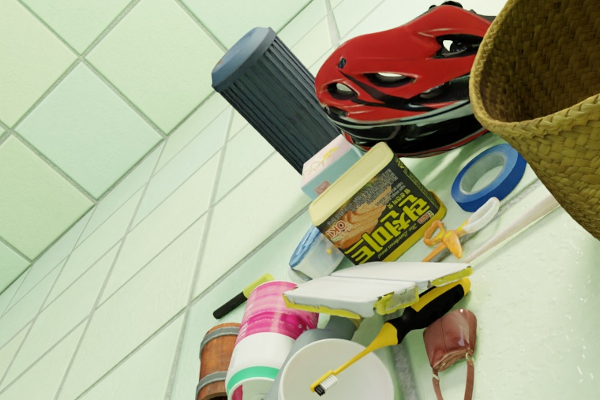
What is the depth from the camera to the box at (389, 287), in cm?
74.0
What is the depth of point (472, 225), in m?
0.721
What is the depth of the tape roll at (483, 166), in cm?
82.1
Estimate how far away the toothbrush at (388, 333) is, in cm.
67.3
